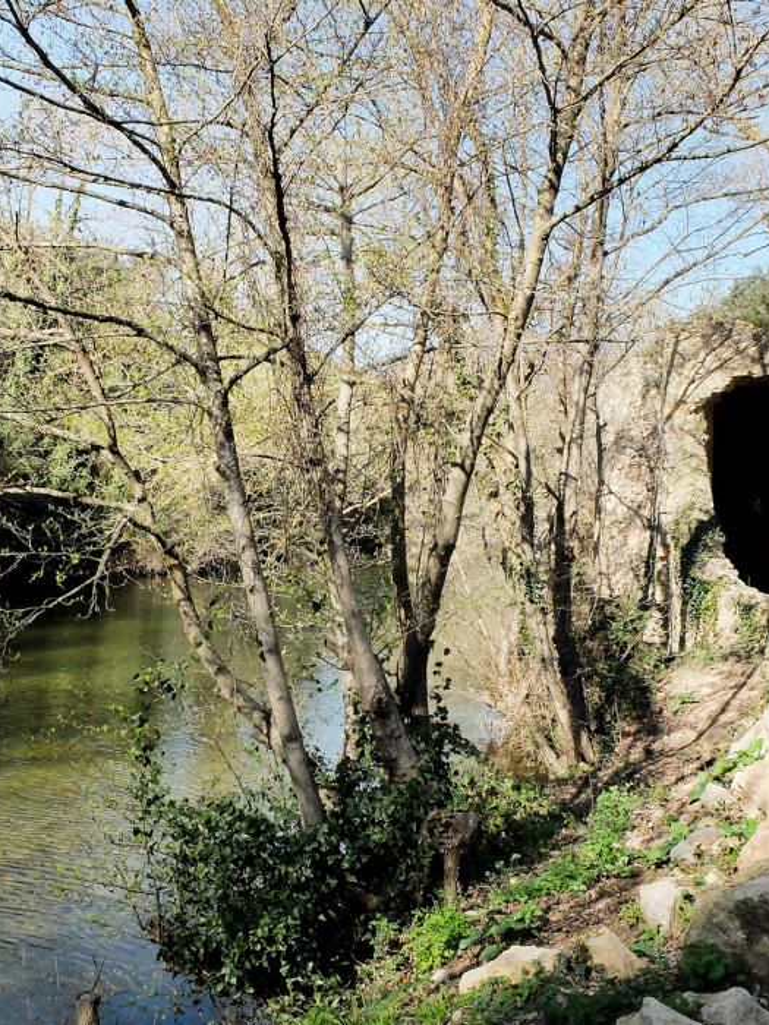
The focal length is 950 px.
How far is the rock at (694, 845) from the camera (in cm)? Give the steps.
Edge pixels: (669, 858), (719, 834)
Real size: about 32.2 cm
Apparent size = sqrt((719 - 669)^2 + (858 - 834)^2) = 55 px
Distance = focal length * real size / apparent size = 950 * 32.2 / 55 = 556.2 cm
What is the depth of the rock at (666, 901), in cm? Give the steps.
Edge pixels: (637, 893), (689, 893)
Real size: about 26.4 cm
Apparent size = 689 - 637 = 52 px
Distance = focal length * real size / apparent size = 950 * 26.4 / 52 = 482.3 cm
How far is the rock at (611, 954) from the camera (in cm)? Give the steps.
Edge pixels: (591, 936), (632, 977)
Real size: about 26.3 cm
Apparent size = sqrt((632 - 591)^2 + (977 - 936)^2) = 58 px
Distance = focal length * real size / apparent size = 950 * 26.3 / 58 = 430.8 cm
